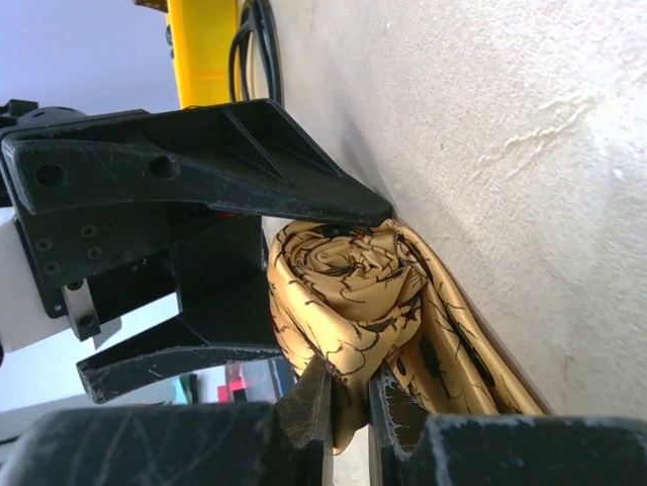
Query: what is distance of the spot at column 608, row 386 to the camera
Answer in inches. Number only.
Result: 3.3
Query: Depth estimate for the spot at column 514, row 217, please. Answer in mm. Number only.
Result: 104
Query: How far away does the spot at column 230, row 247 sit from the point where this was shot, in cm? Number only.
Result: 22.6
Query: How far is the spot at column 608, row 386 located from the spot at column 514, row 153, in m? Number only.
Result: 0.055
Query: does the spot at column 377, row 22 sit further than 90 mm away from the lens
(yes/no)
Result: Yes
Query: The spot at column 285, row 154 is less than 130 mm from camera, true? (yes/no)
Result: No
